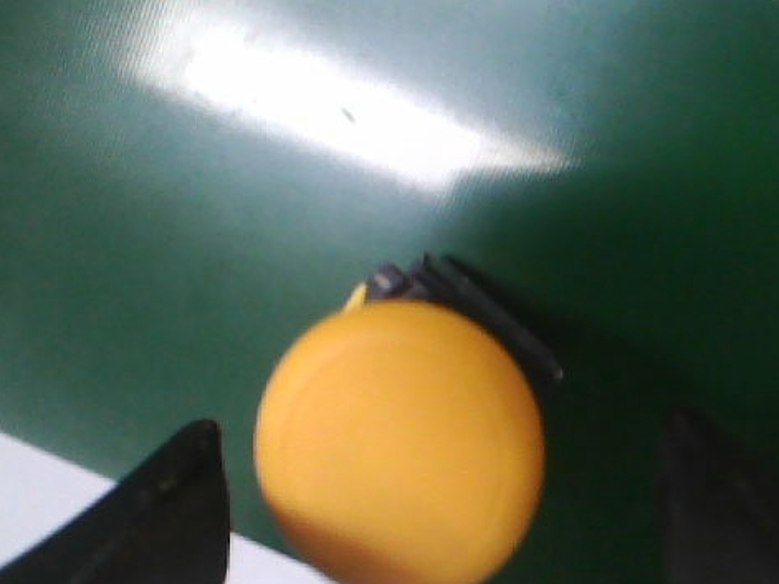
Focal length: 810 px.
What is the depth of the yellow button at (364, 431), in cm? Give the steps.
Actual size ≈ 3.9 cm
Opposite edges: (270, 384), (531, 514)
Size in pixels = sqrt((531 - 270)^2 + (514 - 384)^2) = 292 px
Distance = focal length * actual size / size in pixels = 810 * 3.9 / 292 = 10.8 cm
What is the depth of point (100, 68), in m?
0.18
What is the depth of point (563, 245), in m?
0.17
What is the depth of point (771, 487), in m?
0.09
